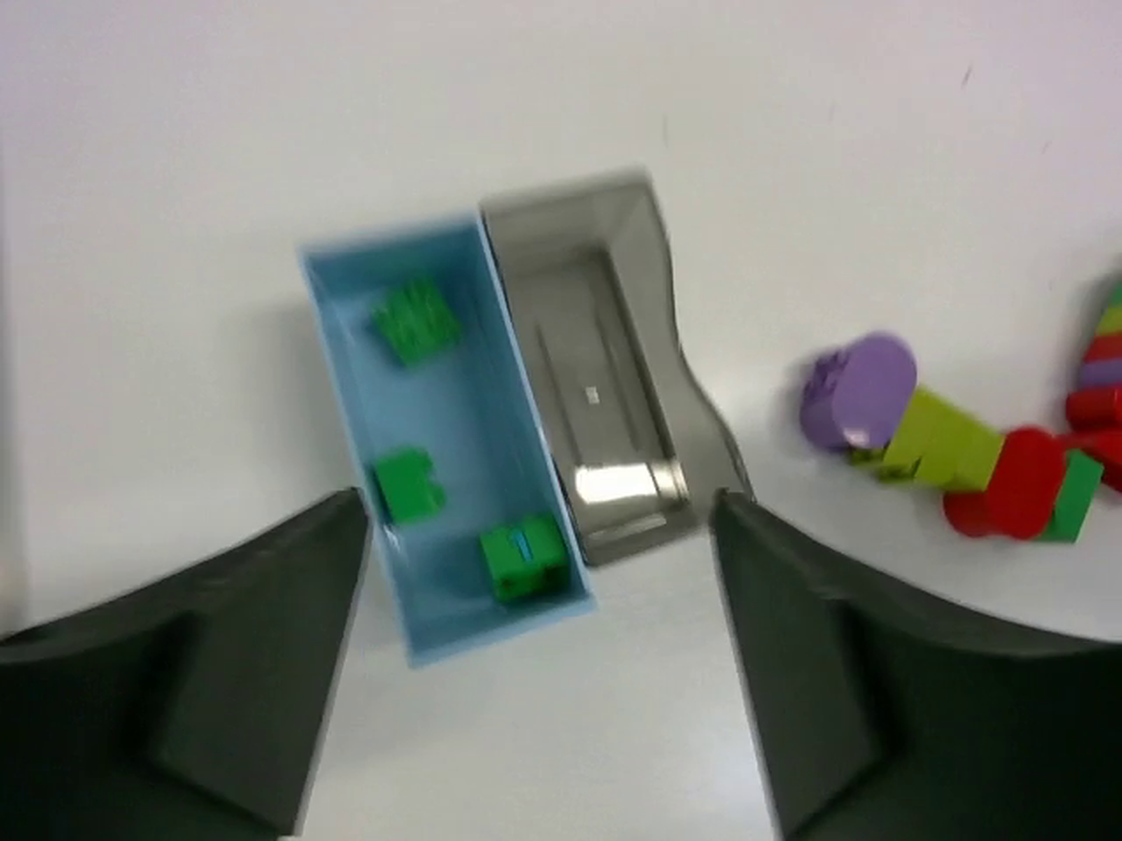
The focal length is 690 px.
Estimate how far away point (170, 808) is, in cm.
7.7
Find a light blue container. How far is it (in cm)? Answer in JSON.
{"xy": [461, 407], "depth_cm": 34.0}
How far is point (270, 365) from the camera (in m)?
0.331
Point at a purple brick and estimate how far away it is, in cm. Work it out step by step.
Position in the image: (859, 386)
Edge pixels: (832, 449), (883, 333)
Apparent size = √((883 - 832)² + (449 - 333)²) = 127 px
Actual size ≈ 6.5 cm
Distance from the camera = focal length × actual size / apparent size = 690 × 6.5 / 127 = 35.3 cm
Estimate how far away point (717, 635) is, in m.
0.345
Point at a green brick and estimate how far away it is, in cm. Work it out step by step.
Position in the image: (1084, 472)
Edge pixels: (1057, 540), (1087, 456)
Apparent size = √((1087 - 1057)² + (540 - 456)²) = 89 px
Actual size ≈ 4.9 cm
Distance from the camera = focal length × actual size / apparent size = 690 × 4.9 / 89 = 38.0 cm
